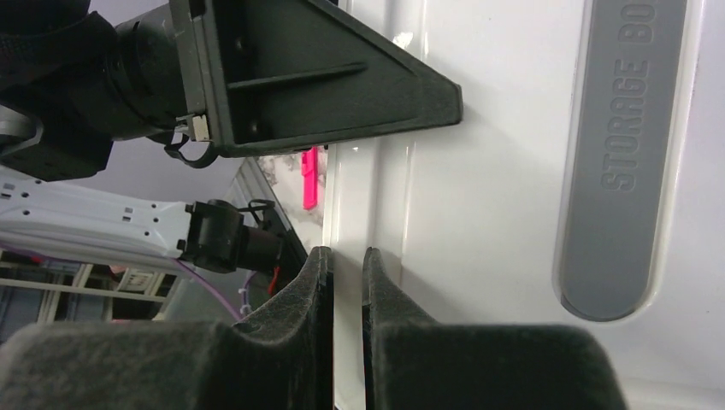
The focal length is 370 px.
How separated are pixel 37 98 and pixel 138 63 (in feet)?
0.236

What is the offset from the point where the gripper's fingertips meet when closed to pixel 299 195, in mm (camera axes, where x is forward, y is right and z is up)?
(427, -96, 38)

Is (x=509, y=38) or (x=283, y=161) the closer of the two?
(x=509, y=38)

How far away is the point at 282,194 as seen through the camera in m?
0.619

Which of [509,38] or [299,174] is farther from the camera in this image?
[299,174]

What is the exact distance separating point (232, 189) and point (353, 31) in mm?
716

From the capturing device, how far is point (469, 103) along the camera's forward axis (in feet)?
0.474

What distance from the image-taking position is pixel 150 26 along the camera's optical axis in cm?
16.1

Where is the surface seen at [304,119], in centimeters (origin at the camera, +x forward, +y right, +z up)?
(13.7, -2.2, 3.3)

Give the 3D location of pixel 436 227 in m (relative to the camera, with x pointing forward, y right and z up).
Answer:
(0.155, 0.030, -0.008)

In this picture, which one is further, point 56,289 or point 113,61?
point 56,289

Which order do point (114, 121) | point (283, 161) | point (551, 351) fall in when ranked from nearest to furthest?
point (551, 351) < point (114, 121) < point (283, 161)

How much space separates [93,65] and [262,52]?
0.329 feet

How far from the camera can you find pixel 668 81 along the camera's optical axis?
0.134 metres

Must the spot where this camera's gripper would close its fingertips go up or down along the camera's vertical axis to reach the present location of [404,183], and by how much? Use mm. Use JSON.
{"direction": "up", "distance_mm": 29}

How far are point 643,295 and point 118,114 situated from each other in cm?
25.0

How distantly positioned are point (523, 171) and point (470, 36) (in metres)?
0.057

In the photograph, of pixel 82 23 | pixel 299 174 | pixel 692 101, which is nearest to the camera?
pixel 692 101

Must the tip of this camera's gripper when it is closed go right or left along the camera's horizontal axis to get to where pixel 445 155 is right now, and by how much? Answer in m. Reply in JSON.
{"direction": "right", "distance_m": 0.038}

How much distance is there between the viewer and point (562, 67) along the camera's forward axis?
0.462ft

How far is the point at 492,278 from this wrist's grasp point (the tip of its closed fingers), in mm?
59

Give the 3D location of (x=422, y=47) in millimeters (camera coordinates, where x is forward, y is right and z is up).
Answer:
(146, 23, 63)

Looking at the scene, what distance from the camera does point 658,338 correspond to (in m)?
0.141

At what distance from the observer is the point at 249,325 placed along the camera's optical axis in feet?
0.239

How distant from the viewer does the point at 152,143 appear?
0.687m

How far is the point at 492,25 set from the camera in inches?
5.63

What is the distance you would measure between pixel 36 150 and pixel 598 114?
0.904ft
